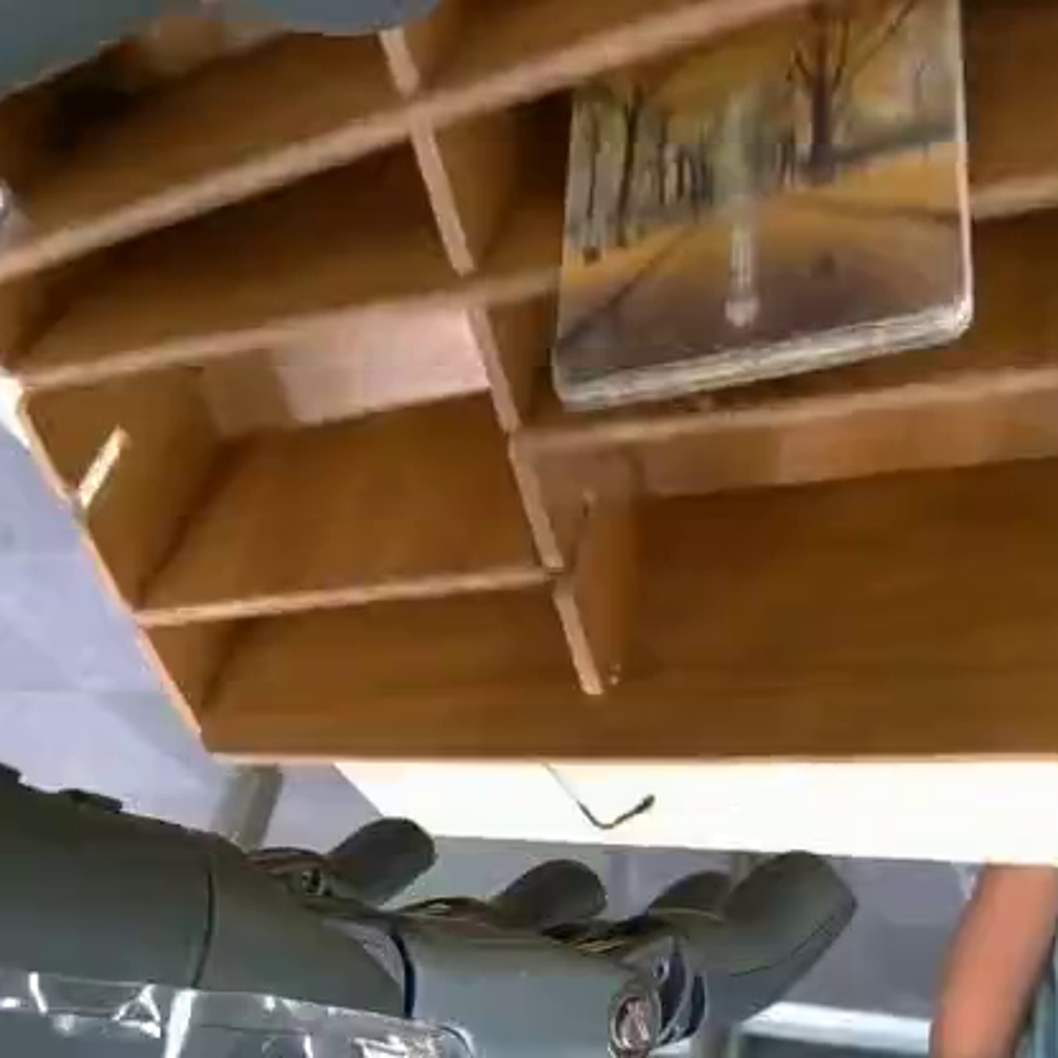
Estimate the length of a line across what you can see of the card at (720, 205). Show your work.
Physical size ≈ 5.6 cm
Edge pixels: (563, 234), (966, 161)
Apparent size = √((966 - 563)² + (234 - 161)²) = 410 px
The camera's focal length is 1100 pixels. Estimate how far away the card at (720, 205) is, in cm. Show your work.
Depth = focal length · physical size / apparent size = 1100 · 5.6 / 410 = 15.0 cm
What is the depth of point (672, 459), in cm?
22.8
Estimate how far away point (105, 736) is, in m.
2.722
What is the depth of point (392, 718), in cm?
23.0
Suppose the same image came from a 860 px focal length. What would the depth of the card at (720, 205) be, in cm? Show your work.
Depth = focal length · physical size / apparent size = 860 · 5.6 / 410 = 11.7 cm
